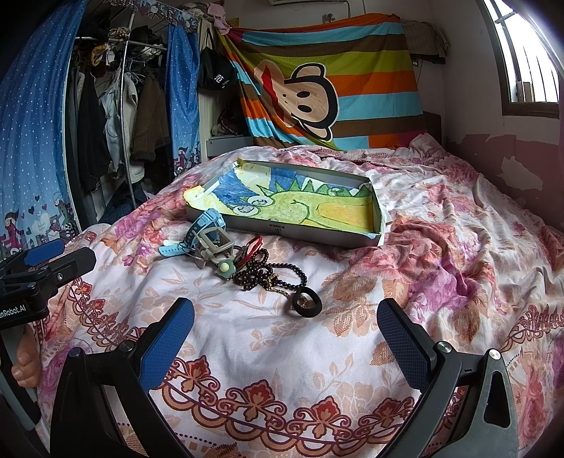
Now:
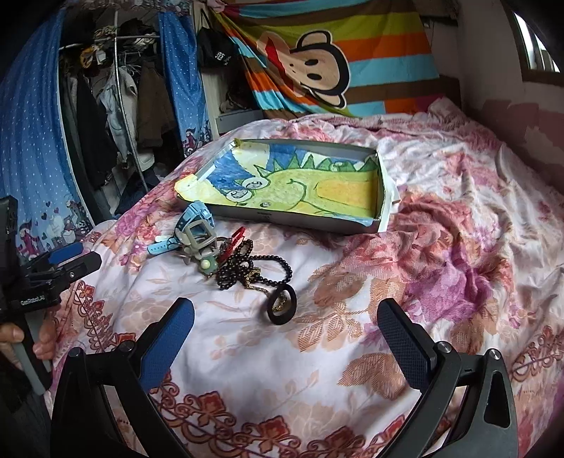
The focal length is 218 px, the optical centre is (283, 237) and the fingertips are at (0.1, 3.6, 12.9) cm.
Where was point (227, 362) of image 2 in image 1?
[269, 351]
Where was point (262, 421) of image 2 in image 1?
[314, 404]
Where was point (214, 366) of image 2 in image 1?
[257, 356]
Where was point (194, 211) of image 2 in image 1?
[209, 217]
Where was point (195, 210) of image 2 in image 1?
[210, 217]
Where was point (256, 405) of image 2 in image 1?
[307, 389]
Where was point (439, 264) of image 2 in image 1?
[434, 268]
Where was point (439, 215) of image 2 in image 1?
[429, 232]
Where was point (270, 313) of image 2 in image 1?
[298, 309]
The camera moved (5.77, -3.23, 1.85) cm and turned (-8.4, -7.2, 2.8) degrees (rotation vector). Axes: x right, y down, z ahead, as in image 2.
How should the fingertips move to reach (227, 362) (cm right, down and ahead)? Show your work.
Same point in image 1: (269, 351)
Lens distortion: too large to triangulate
Depth ≈ 14.7 cm
Right of the camera ≈ -4.4 cm
Down from the camera ≈ 9.8 cm
From the fingertips = (right, down, depth) − fingertips = (-4.4, 9.8, 14.7) − (0.1, 3.6, 12.9) = (-4.5, 6.2, 1.8) cm
If I closed now, would that point be between the fingertips? no
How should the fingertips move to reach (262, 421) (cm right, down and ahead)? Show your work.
Same point in image 1: (314, 404)
Lens distortion: too large to triangulate
Depth ≈ 11.2 cm
Right of the camera ≈ -1.5 cm
Down from the camera ≈ 13.1 cm
From the fingertips = (right, down, depth) − fingertips = (-1.5, 13.1, 11.2) − (0.1, 3.6, 12.9) = (-1.6, 9.5, -1.7) cm
If I closed now, would that point be between the fingertips? no
